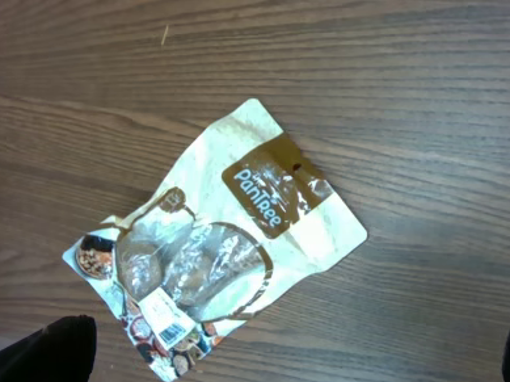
left or right from the jaws to the pasta packet located at (245,225) - Left.
the pasta packet located at (245,225) forward distance from tips along the approach axis - 23.0 centimetres.
side offset from the jaws to the white barcode label located at (171,323) - Left by 11.0 centimetres.
the white barcode label located at (171,323) offset from the gripper tips along pointing direction - 21.3 centimetres.
